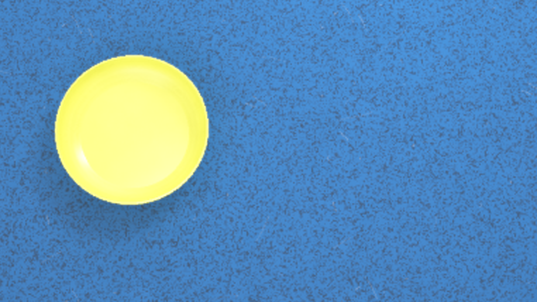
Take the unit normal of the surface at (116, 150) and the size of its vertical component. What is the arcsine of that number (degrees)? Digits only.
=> 90
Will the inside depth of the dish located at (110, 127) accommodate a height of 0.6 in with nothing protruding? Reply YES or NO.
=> YES
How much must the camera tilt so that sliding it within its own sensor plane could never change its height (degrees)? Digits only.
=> 13
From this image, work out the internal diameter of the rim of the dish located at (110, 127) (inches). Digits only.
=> 5.4
